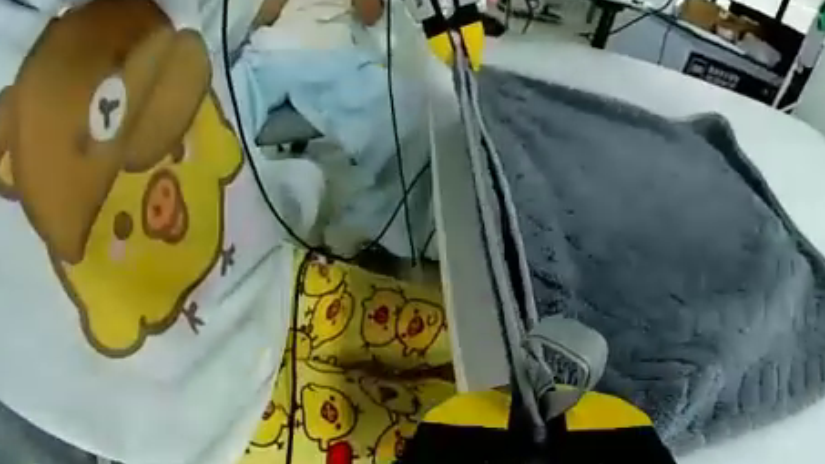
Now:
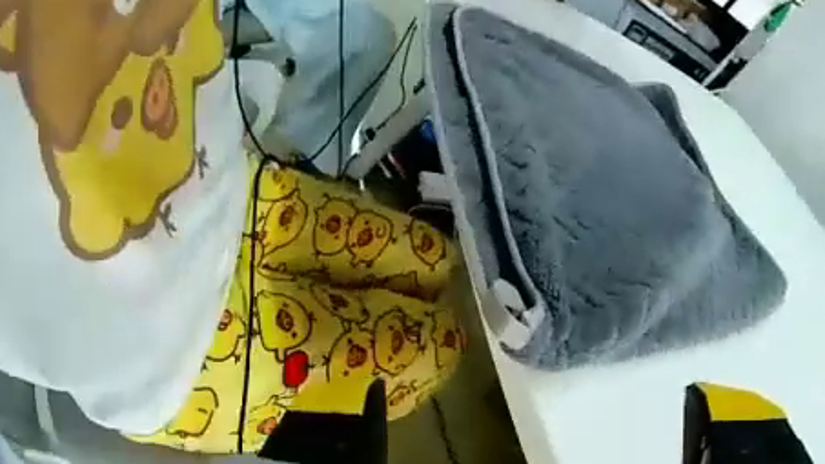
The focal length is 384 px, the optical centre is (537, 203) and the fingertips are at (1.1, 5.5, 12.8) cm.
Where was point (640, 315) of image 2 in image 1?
[677, 405]
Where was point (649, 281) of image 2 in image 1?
[695, 357]
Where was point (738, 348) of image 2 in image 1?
[819, 420]
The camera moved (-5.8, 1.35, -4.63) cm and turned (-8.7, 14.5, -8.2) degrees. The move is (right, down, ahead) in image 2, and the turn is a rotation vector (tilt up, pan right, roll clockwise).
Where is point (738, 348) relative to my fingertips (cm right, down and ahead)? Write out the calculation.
In image 1: (819, 420)
Lens distortion: too large to triangulate
Depth ≈ 29.2 cm
Right of the camera ≈ 18.0 cm
Down from the camera ≈ 12.9 cm
Offset = (right, down, depth) - fingertips = (18.0, 12.9, 29.2) - (1.1, 5.5, 12.8) = (16.9, 7.4, 16.4) cm
Between the fingers? no
